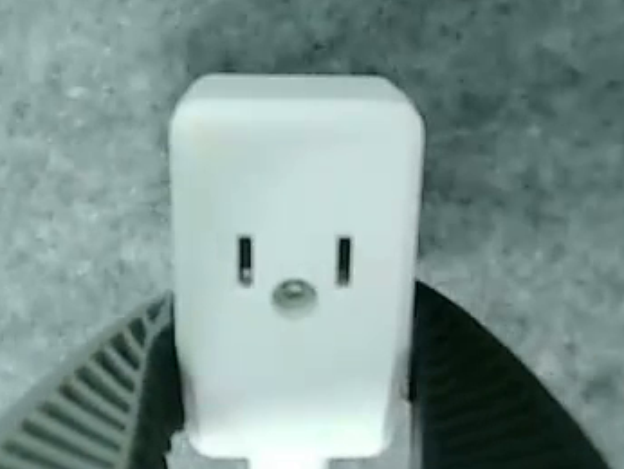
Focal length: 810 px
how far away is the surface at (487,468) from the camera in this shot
Depth: 3.6 inches.
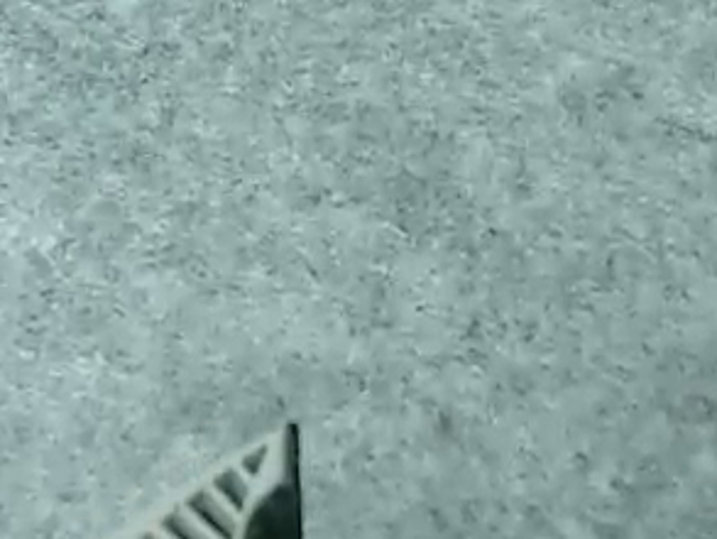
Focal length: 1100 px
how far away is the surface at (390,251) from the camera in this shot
Depth: 8.0 inches.
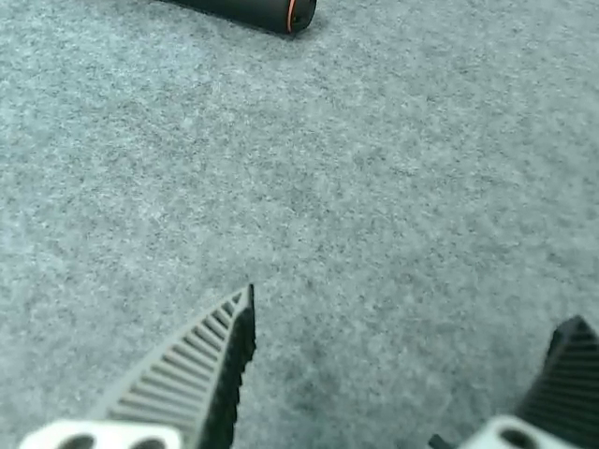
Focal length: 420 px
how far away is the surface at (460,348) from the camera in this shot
Depth: 6.9 inches.
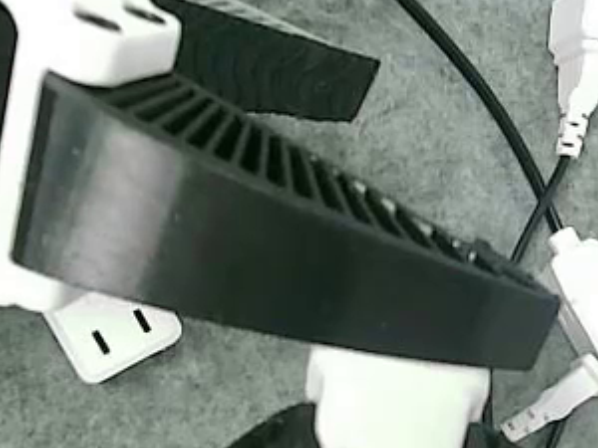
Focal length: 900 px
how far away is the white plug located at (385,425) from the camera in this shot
Depth: 4.8 inches.
